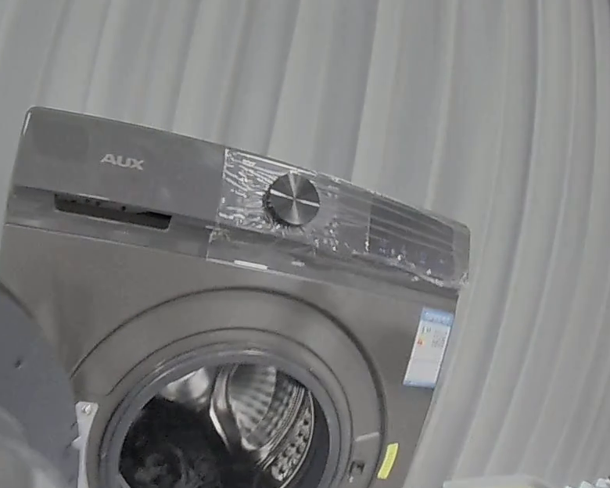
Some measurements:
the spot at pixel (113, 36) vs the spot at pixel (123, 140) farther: spot at pixel (113, 36)
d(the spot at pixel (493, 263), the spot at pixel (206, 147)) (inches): 41.1
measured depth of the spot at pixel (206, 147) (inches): 16.9
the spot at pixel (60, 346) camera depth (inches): 14.2
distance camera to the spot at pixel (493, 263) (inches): 47.8
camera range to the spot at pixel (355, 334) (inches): 20.2
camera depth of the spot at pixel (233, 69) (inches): 36.8
